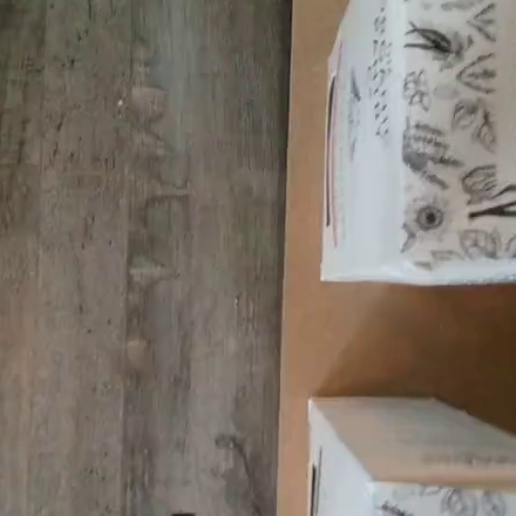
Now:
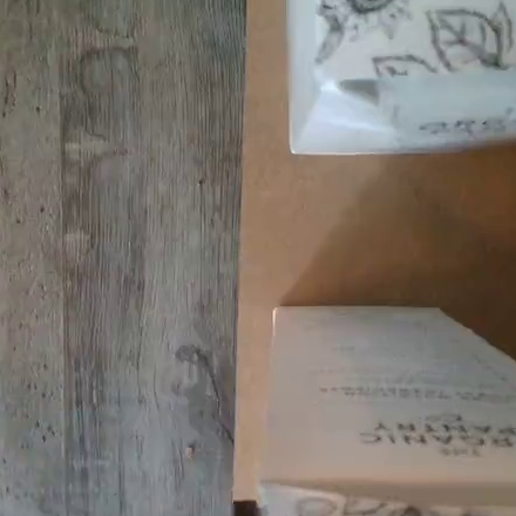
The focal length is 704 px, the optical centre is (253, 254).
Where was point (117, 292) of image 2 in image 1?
[168, 389]
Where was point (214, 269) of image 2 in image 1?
[247, 369]
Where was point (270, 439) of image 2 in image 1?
[370, 461]
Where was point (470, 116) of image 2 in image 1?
[477, 278]
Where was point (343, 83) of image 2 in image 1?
[414, 263]
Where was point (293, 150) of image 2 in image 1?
[323, 278]
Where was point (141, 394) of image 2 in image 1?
[185, 477]
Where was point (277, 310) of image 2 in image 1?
[311, 399]
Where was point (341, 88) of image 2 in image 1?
[413, 265]
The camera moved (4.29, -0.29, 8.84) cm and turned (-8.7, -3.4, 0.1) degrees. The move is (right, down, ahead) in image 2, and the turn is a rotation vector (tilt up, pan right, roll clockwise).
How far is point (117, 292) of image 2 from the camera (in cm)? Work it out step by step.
In image 1: (168, 389)
Lens distortion: small
Corrected for the turn = (168, 389) rotated by (8.7, 3.4, -0.1) degrees = (211, 280)
Shift in x = 211 - 117 = 94 px
Pixels from centre = 211 - 253 = -42 px
Depth = (focal length * move right - pixels from centre * move ahead) / shift = (704 * 4.29 - (-42) * 8.84) / 94 = (3020.16 - (-371.28)) / 94 = 3391.44 / 94 = 36.1 cm
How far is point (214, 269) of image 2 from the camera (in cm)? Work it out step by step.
In image 1: (247, 369)
Lens distortion: small
Corrected for the turn = (247, 369) rotated by (8.7, 3.4, -0.1) degrees = (289, 261)
Shift in x = 289 - 214 = 75 px
Pixels from centre = 289 - 253 = 36 px
Depth = (focal length * move right - pixels from centre * move ahead) / shift = (704 * 4.29 - 36 * 8.84) / 75 = (3020.16 - 318.24) / 75 = 2701.92 / 75 = 36.0 cm
